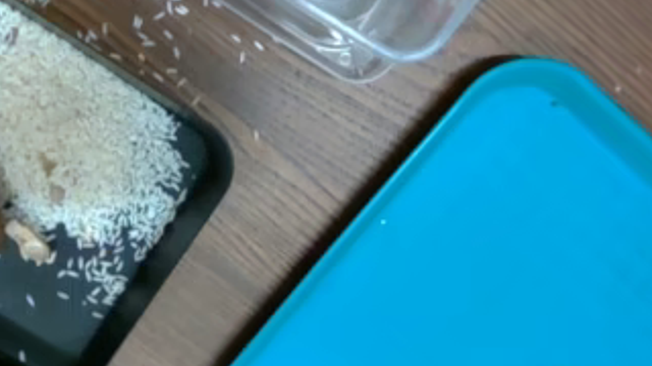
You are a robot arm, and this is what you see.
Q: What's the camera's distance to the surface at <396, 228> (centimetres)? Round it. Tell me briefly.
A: Close to 39 cm.
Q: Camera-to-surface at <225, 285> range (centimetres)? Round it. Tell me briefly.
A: Looks like 38 cm.
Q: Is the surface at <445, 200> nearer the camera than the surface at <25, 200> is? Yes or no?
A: No
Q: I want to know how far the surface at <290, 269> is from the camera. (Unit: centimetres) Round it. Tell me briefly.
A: The camera is 38 cm from the surface at <290, 269>.
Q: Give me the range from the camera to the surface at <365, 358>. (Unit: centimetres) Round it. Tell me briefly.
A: It's about 40 cm away.
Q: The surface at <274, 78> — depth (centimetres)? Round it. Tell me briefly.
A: The surface at <274, 78> sits about 36 cm away.
